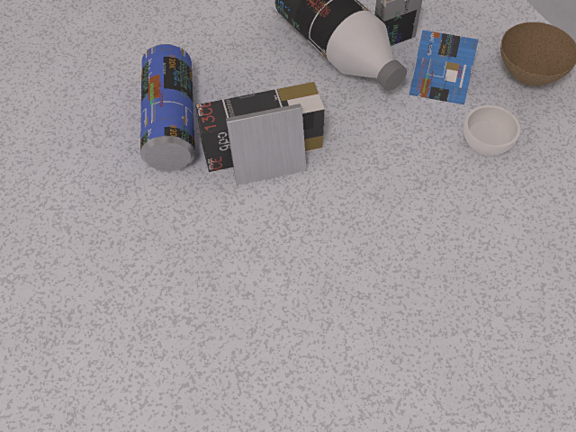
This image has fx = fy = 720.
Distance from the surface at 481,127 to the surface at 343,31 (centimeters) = 17.6
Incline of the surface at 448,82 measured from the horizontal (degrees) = 37
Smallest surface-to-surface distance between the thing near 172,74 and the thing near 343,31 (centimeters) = 12.2
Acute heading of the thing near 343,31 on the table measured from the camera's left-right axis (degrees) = 54
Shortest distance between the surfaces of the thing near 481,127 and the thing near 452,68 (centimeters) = 2.8
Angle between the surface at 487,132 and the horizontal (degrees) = 0
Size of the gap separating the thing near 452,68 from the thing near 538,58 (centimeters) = 2.4
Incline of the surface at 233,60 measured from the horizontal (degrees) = 0
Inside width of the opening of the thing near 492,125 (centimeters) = 5.0
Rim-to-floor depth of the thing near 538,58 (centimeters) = 3.8
